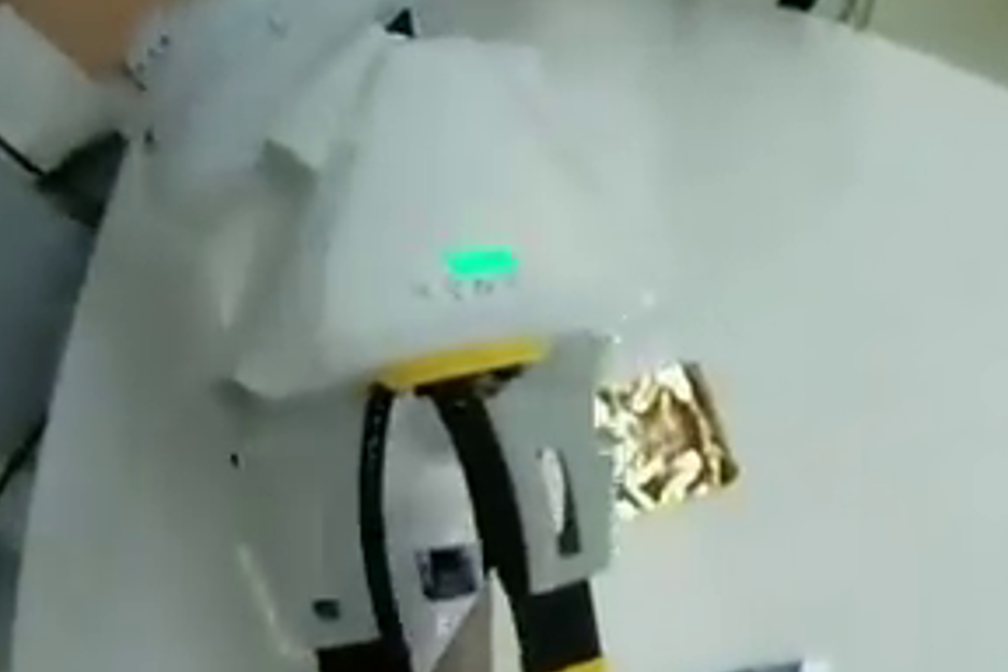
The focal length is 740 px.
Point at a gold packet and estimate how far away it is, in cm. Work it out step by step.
Pixel: (656, 418)
Opposite edges: (637, 375), (682, 501)
Size in the image = √((682 - 637)² + (501 - 375)²) = 134 px
Real size ≈ 6.2 cm
Distance = focal length · real size / size in the image = 740 · 6.2 / 134 = 34.2 cm
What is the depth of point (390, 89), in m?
0.098
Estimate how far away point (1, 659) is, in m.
0.269
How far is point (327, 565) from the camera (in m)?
0.162
